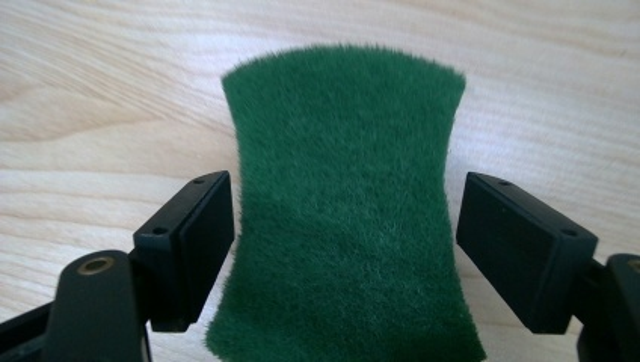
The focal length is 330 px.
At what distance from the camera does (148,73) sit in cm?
13.3

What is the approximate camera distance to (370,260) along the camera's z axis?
0.09 m

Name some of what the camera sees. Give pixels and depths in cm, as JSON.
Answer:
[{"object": "green scouring sponge", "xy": [343, 210], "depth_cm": 9.1}]

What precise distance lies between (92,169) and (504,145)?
158 millimetres

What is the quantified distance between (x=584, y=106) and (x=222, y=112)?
0.14 metres

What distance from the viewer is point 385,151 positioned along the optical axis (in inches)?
3.66

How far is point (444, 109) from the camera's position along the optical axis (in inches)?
3.81

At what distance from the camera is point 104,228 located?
12.5 centimetres

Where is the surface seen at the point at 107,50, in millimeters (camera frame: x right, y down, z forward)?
(-88, -54, 135)

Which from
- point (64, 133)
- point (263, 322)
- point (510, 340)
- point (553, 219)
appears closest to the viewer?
point (553, 219)

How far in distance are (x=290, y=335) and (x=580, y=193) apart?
11.1 centimetres

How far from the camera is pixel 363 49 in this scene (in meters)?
0.11

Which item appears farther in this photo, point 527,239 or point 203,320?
point 203,320

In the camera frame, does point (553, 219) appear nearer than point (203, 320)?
Yes

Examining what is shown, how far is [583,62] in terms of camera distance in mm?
122

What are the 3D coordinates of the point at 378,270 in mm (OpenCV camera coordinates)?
(16, 24, 87)

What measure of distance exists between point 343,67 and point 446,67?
4.8 centimetres

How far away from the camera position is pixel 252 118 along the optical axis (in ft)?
0.33
